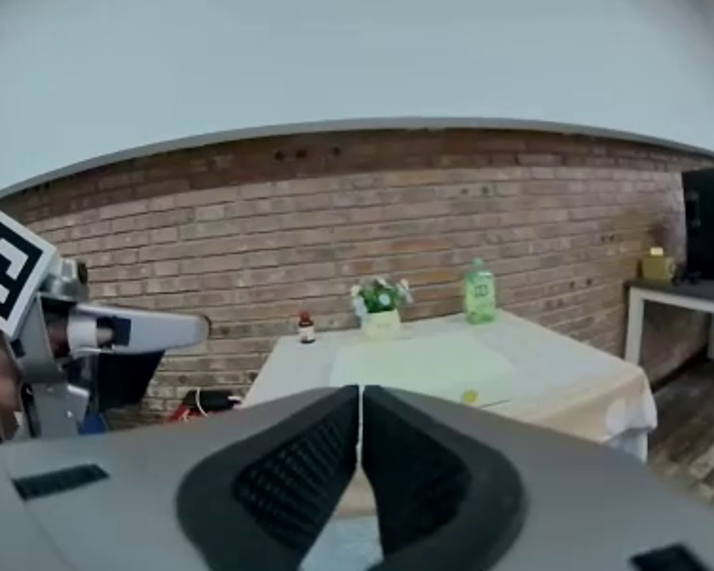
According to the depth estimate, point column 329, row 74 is 734 millimetres from the camera.
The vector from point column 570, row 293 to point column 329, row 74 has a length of 1252 millimetres.
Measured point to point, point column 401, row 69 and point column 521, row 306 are 968 millimetres apart.
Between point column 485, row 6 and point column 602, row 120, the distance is 656 millimetres.
